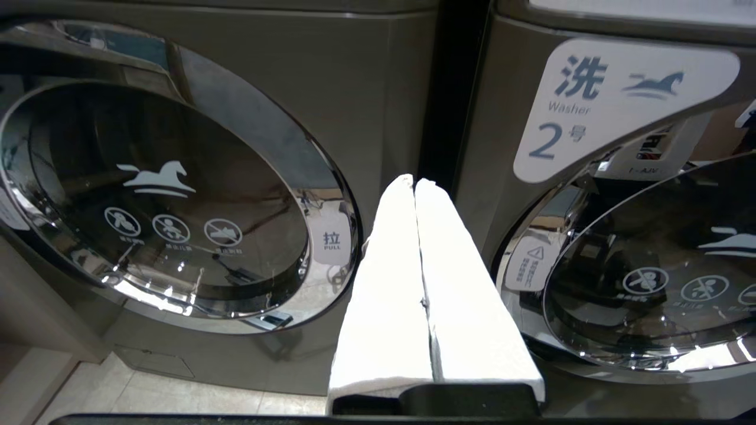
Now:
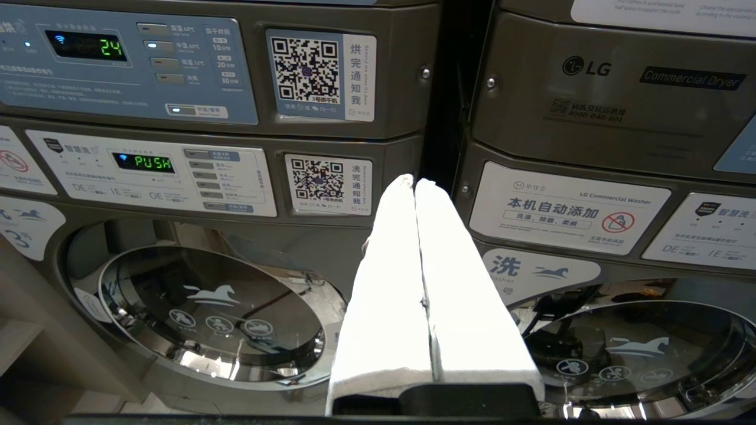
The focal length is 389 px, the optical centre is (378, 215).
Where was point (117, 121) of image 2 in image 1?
out of view
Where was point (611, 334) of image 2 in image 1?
[711, 221]
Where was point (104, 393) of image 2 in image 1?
[54, 351]
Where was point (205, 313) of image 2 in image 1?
[150, 210]
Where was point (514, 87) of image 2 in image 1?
out of view
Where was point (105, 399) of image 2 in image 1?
[53, 359]
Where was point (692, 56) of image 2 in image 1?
out of view
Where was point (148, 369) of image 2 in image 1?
[96, 311]
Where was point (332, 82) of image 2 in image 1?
out of view
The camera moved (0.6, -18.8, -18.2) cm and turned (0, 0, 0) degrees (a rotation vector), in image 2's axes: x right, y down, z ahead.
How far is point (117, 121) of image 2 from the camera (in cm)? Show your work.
In image 1: out of view, so can't triangulate
Depth by eye ≈ 41.7 cm
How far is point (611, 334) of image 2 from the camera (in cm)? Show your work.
In image 1: (711, 221)
Lens distortion: small
Without the rotation = (711, 221) rotated by (0, 0, 0) degrees = (711, 221)
Shift in y = 221 − 334 = -113 px
Pixels from centre = 221 − 215 = 6 px
Depth = (focal length × move down − pixels from centre × move ahead) / shift = (389 × (-18.8) − 6 × (-18.2)) / (-113) = (-7313.2 − (-109.2)) / (-113) = -7204 / (-113) = 63.8 cm
